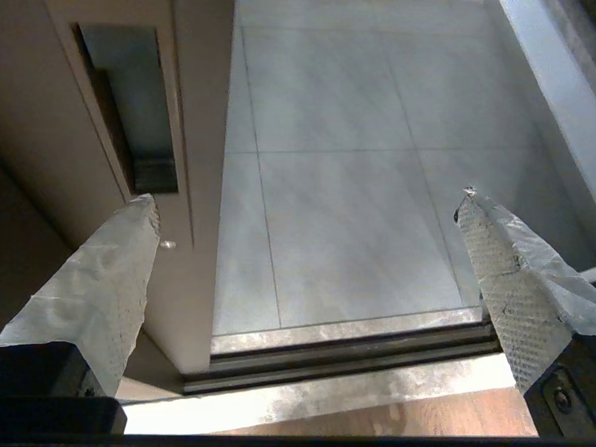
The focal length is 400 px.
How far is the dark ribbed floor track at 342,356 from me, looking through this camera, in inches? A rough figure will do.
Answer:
Somewhere near 46 inches.
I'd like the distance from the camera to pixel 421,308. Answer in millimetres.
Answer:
1293 millimetres, roughly.
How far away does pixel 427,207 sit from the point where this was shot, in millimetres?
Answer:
That's 1450 millimetres.
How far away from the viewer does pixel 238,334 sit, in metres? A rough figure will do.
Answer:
About 1.14 metres from the camera.
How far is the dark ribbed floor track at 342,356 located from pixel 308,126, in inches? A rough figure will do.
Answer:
It comes to 32 inches.
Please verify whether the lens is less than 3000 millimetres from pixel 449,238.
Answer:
Yes
